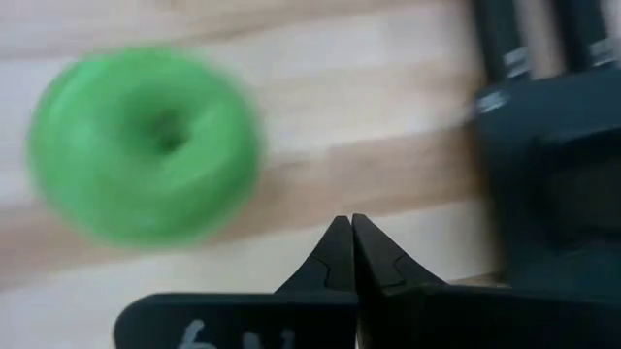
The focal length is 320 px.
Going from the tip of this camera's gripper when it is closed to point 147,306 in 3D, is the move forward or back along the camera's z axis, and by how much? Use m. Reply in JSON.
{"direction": "back", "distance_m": 0.074}

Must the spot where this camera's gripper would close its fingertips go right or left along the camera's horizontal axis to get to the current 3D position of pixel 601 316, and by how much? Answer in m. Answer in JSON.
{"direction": "right", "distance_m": 0.023}

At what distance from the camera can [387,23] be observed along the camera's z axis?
180 millimetres

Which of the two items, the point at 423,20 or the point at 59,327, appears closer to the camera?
the point at 59,327

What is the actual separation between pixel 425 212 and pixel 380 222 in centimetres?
2.6

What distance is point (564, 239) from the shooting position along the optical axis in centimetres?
15.8

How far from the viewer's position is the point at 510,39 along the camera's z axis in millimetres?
185

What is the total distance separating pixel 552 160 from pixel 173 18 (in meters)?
0.21

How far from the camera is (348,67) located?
0.577 ft

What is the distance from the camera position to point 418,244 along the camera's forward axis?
174mm

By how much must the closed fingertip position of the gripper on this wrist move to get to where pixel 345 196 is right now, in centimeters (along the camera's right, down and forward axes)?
(0.7, -0.7, 6.2)

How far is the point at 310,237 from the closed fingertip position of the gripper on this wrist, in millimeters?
62

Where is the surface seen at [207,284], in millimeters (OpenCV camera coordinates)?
(-54, 56, 161)

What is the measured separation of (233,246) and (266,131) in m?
0.06

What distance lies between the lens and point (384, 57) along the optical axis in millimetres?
179

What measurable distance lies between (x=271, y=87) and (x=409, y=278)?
13.3 centimetres

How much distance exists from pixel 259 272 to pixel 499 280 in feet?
0.44

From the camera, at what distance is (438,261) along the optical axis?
0.17 m

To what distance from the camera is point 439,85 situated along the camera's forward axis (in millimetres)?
181

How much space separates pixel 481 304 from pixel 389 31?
176 mm

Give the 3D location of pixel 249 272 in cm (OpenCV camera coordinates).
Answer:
(-3.3, 5.0, 16.3)

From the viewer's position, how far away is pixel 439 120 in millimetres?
180

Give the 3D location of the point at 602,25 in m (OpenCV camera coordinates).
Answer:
(0.172, -0.089, 0.186)
